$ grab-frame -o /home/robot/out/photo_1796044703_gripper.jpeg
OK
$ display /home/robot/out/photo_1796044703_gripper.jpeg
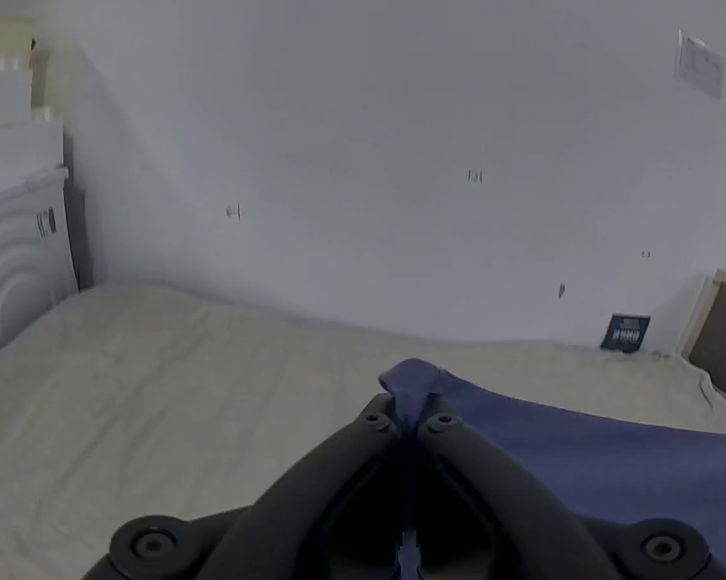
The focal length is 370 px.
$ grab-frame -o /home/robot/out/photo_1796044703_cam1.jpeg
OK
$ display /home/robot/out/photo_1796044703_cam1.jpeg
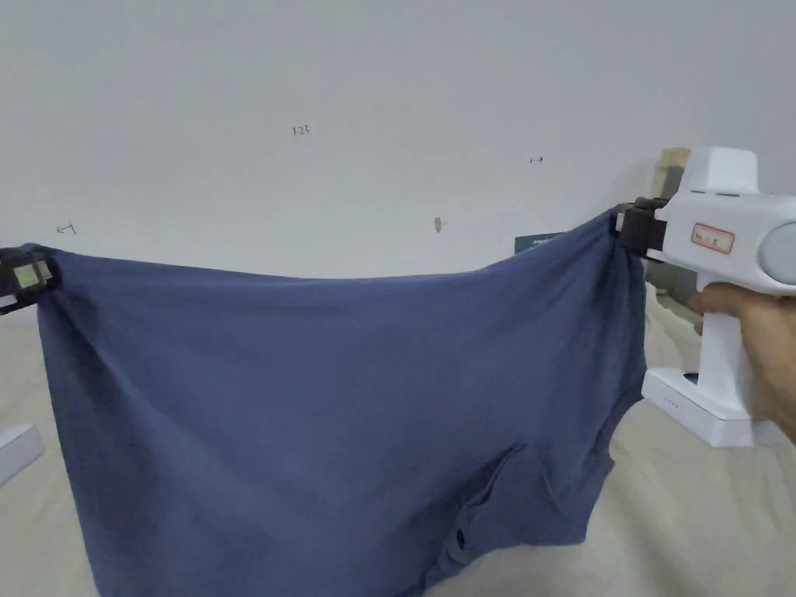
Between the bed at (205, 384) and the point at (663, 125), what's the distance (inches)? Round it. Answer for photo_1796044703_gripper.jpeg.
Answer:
54 inches
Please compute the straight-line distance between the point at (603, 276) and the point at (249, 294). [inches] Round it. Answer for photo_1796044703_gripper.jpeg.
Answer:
43 inches
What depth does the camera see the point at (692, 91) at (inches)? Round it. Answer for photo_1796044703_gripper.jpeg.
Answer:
26 inches
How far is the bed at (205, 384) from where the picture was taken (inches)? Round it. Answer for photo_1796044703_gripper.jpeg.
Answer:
29 inches
